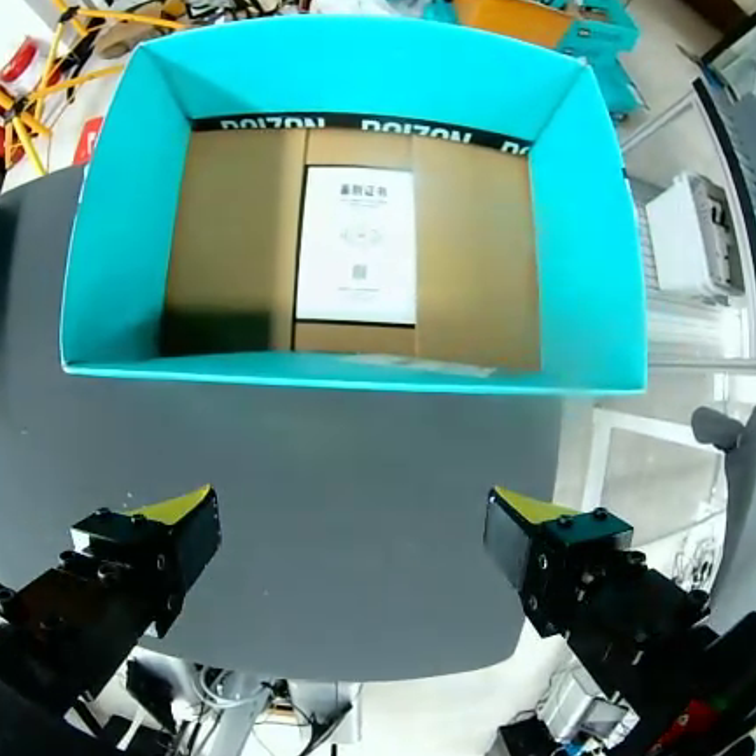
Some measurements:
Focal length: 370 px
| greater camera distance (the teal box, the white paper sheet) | The white paper sheet |
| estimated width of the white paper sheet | 11.2 cm |
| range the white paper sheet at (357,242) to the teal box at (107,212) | 23.3 cm |
